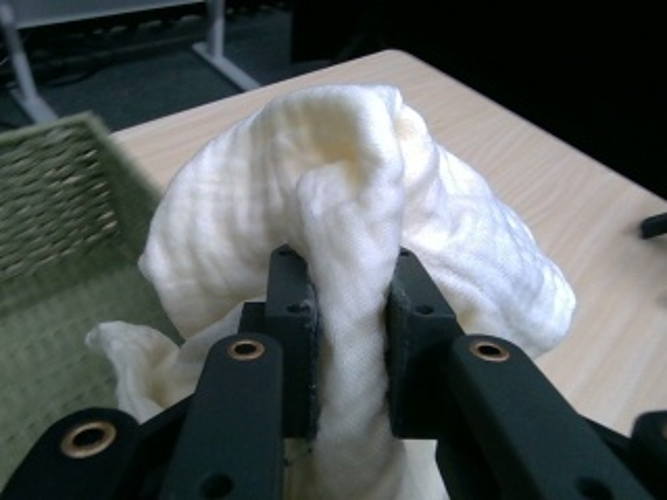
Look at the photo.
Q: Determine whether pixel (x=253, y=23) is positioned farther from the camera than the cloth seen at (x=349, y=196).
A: Yes.
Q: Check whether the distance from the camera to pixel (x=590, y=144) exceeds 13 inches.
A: Yes.
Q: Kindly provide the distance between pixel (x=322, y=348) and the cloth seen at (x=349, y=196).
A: 31 millimeters.
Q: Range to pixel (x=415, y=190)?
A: 114 millimeters.
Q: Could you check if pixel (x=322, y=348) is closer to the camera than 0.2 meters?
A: Yes.
